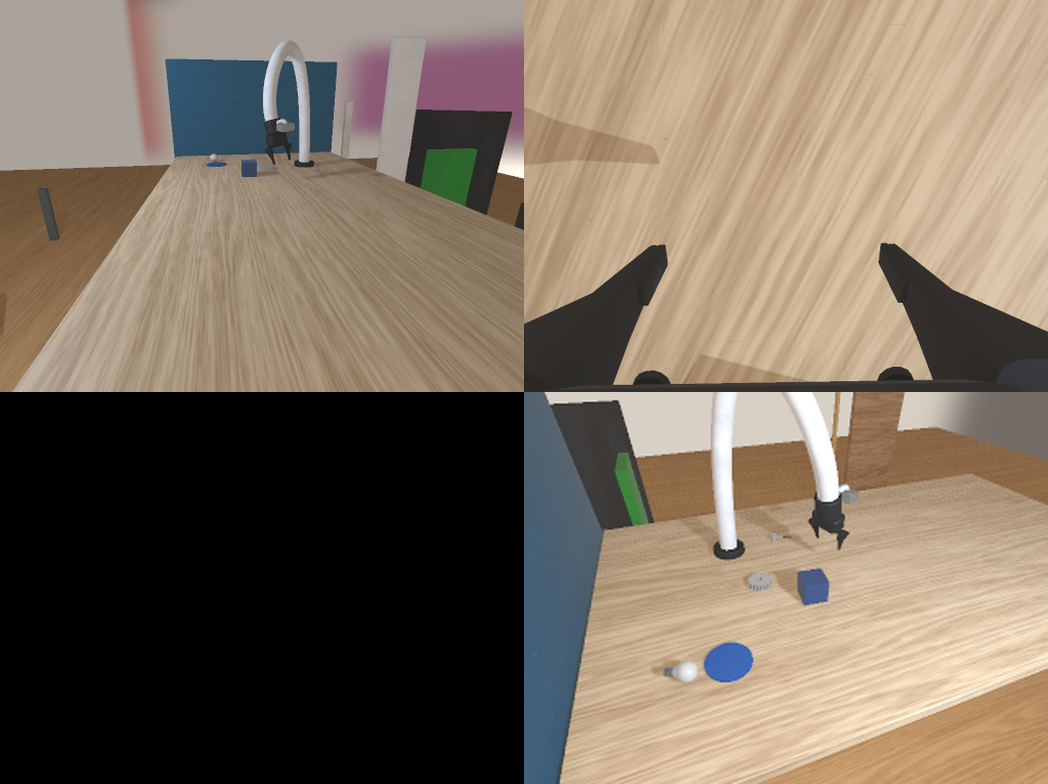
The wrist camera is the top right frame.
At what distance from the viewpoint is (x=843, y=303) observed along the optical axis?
0.605 ft

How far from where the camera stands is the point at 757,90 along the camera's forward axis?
17.8 centimetres

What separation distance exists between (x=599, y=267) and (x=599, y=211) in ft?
0.099

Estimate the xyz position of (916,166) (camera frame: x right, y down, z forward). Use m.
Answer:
(0.061, -0.014, 0.175)

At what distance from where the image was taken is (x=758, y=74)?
0.580 ft

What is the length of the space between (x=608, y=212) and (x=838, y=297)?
0.125 m

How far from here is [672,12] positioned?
17.7cm

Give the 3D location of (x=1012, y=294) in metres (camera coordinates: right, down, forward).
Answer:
(0.108, 0.047, 0.177)

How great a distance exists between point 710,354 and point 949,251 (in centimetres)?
13.1

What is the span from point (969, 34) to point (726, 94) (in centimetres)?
11.3

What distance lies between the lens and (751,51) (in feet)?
0.577

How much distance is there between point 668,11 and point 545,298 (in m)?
0.162

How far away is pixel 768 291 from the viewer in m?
0.187

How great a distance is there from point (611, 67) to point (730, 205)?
88 mm

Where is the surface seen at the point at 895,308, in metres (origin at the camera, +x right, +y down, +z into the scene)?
(0.054, 0.056, 0.183)

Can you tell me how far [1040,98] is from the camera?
0.551 feet

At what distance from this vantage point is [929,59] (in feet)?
0.558

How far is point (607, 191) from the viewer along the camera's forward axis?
0.189 meters
